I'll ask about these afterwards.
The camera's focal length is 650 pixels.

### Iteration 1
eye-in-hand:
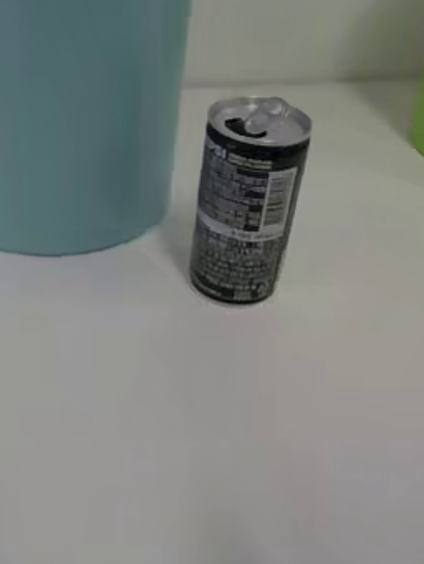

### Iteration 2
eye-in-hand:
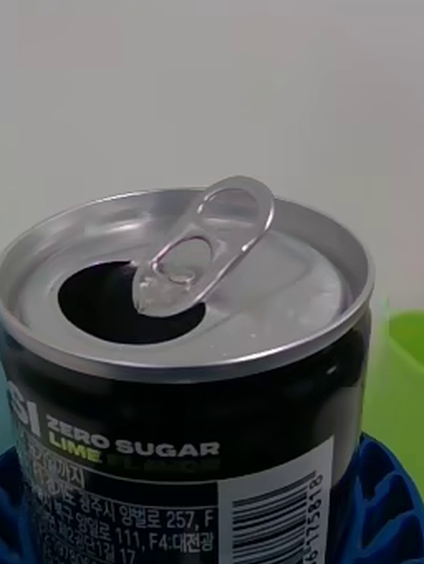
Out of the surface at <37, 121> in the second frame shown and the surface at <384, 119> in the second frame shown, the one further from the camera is the surface at <384, 119> in the second frame shown.
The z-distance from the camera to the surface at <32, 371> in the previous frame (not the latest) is 309 millimetres.
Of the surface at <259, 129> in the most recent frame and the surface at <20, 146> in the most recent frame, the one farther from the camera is the surface at <259, 129> in the most recent frame.
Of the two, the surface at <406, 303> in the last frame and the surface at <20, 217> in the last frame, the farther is the surface at <406, 303> in the last frame.
